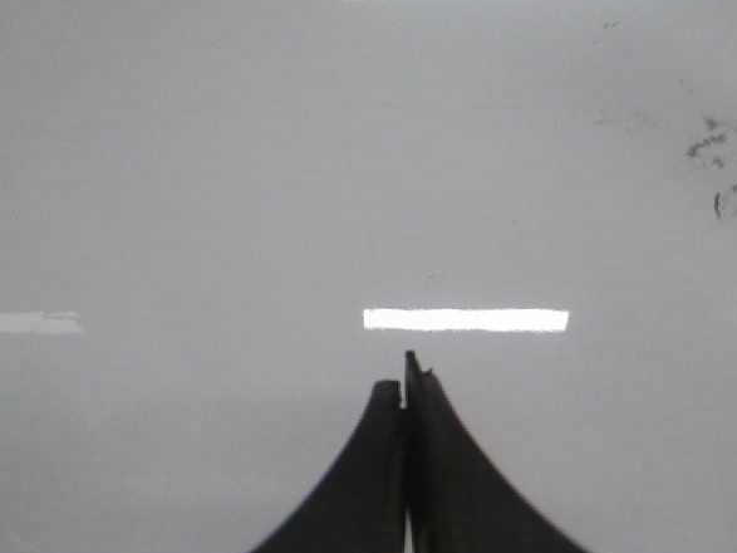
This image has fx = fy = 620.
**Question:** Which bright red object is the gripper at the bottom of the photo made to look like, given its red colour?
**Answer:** The gripper isn't red; it is dark, nearly black.

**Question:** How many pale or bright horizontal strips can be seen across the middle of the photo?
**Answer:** There are two strips.

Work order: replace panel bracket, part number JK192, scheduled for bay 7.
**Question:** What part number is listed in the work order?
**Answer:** The part number is JK192.

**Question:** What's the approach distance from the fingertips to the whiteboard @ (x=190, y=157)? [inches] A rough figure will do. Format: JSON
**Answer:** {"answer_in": 10}

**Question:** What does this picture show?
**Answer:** A dark gripper points at a plain, pale grey surface with a bright white strip, a fainter strip at the left edge and some dark smudges at the upper right.

